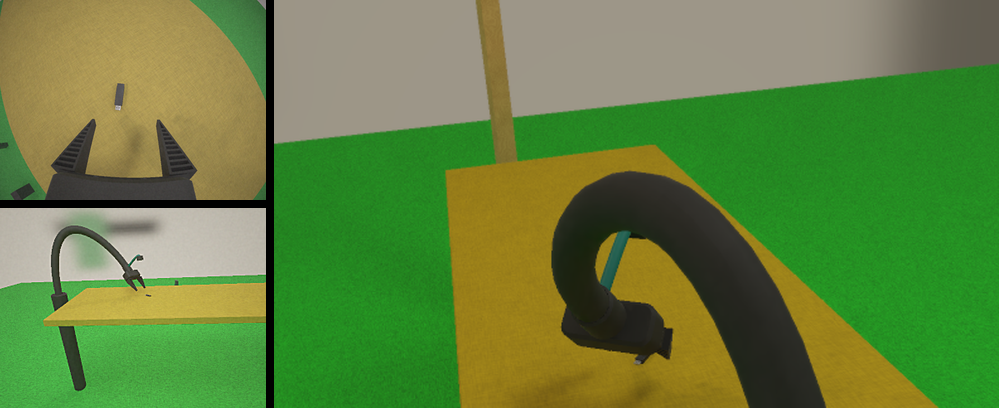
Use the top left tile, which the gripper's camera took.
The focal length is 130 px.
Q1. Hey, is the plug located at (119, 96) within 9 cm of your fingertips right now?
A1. yes

